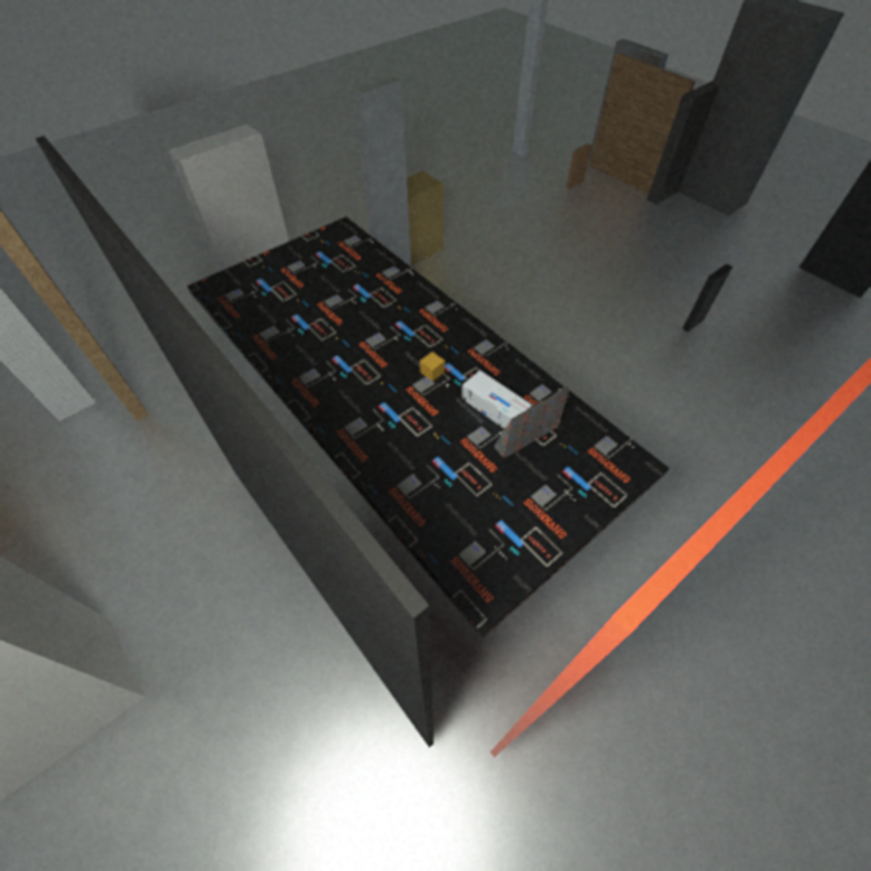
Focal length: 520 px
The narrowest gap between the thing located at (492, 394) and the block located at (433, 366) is 9.1 cm.
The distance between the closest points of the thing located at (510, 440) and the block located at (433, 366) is 24.6 cm.
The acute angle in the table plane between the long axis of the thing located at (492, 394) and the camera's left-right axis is 43°.
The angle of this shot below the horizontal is 54°.
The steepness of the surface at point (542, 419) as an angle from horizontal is 90°.
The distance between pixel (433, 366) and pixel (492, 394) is 17.0 cm.
